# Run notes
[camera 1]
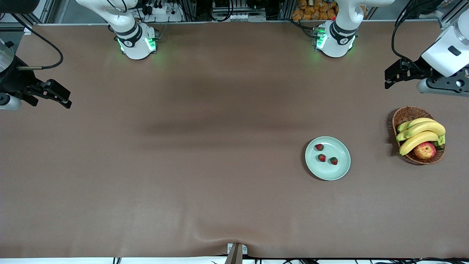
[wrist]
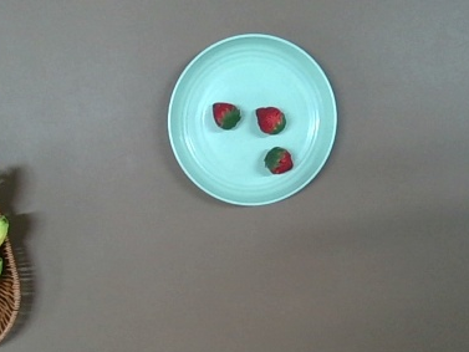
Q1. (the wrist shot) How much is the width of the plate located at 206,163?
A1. around 19.8 cm

